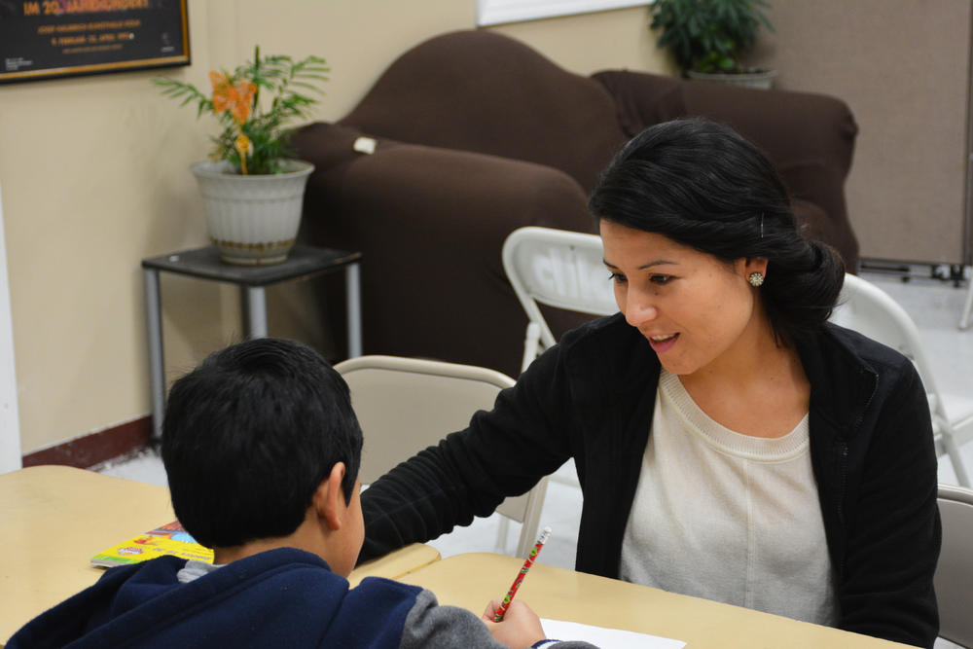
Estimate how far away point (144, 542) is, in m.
1.30
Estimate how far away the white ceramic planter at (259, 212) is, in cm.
302.0
